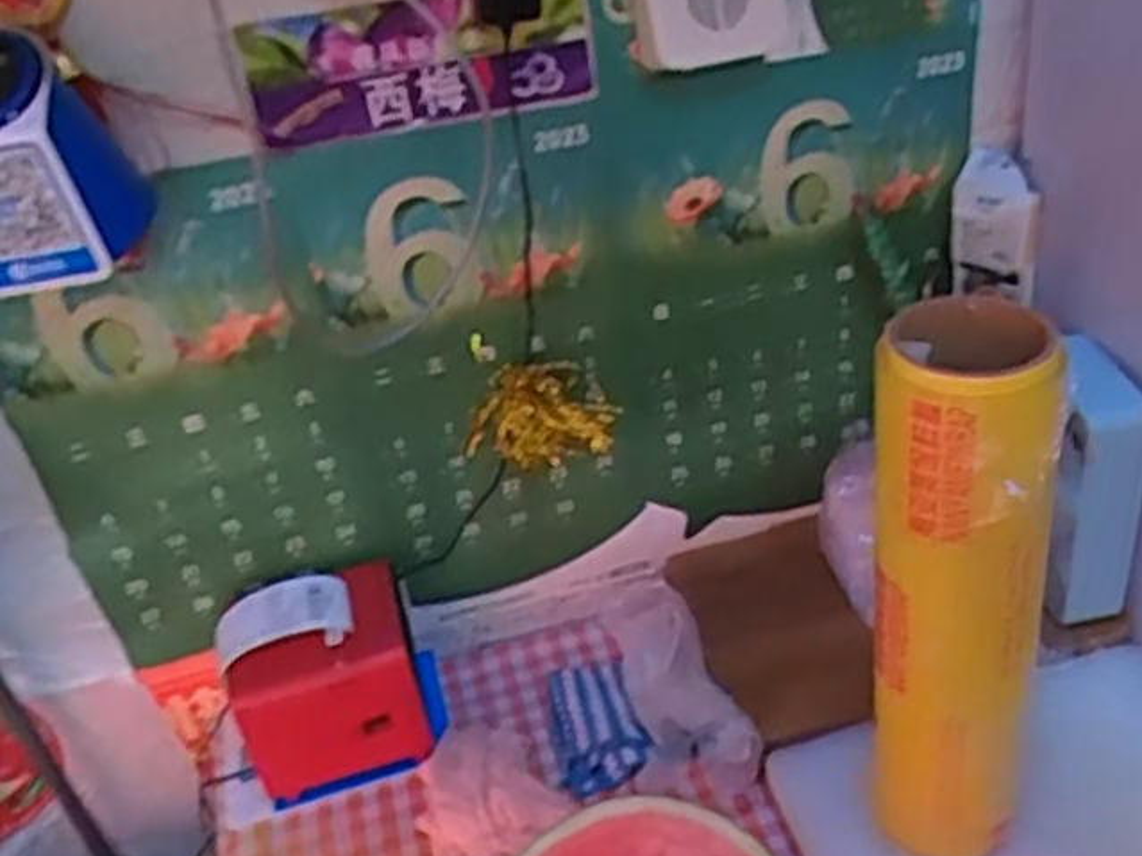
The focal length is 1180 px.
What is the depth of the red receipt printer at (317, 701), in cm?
88.5
